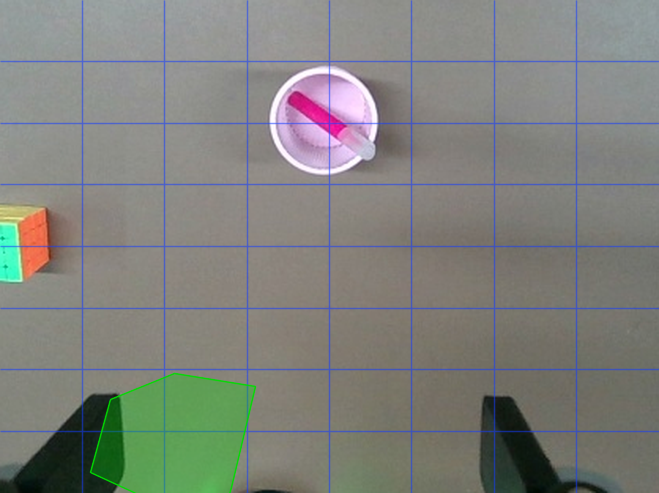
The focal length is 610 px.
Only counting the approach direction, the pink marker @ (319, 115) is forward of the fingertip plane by 39.6cm.
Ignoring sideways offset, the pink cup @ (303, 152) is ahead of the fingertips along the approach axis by 40.7cm.
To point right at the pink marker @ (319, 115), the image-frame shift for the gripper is up.
